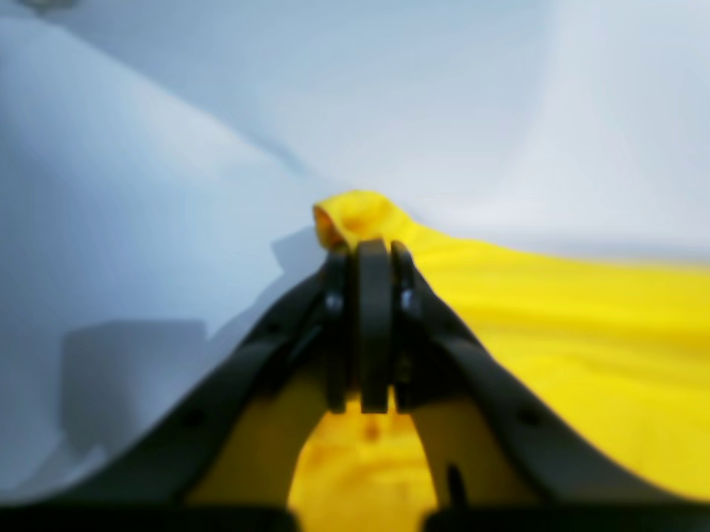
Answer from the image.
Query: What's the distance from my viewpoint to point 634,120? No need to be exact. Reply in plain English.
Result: The z-distance from the camera to point 634,120 is 16 centimetres.
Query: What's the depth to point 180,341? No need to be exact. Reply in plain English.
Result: Along the camera's viewing axis, point 180,341 is 14 centimetres out.
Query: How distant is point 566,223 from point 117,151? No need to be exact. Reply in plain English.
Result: A straight line from point 117,151 to point 566,223 would be 17 centimetres long.
